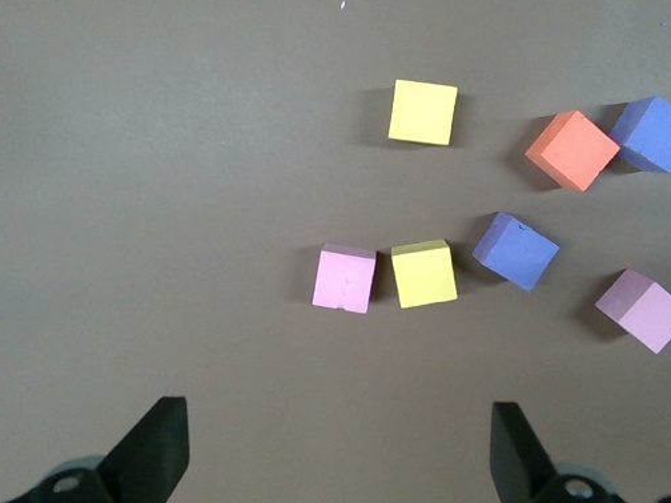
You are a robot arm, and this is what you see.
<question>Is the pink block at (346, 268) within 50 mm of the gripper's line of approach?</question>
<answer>Yep.</answer>
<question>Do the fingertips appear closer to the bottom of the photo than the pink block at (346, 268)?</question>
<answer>Yep.</answer>
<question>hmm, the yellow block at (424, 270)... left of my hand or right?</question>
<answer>right</answer>
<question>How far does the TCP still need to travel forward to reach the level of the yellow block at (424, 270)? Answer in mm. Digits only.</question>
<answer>396</answer>
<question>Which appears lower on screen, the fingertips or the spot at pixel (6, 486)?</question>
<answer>The spot at pixel (6, 486).</answer>
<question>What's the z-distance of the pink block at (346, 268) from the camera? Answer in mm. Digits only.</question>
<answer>562</answer>
